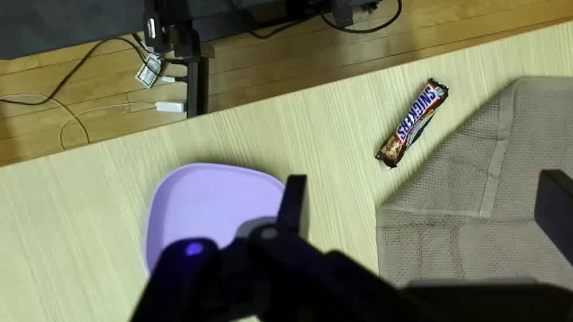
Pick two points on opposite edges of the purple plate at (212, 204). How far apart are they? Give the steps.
Actual size ≈ 17.0 cm
Opposite edges: (146, 228), (276, 178)
Size in the image = √((276 − 146)² + (228 − 178)²) = 139 px
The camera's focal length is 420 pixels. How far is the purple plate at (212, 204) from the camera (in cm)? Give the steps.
Distance = focal length × actual size ÷ size in the image = 420 × 17.0 ÷ 139 = 51.4 cm
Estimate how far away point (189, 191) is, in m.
0.548
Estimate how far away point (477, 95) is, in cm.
57.1
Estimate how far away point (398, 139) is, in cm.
53.6
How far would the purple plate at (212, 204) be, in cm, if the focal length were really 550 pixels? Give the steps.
Distance = focal length × actual size ÷ size in the image = 550 × 17.0 ÷ 139 = 67.3 cm
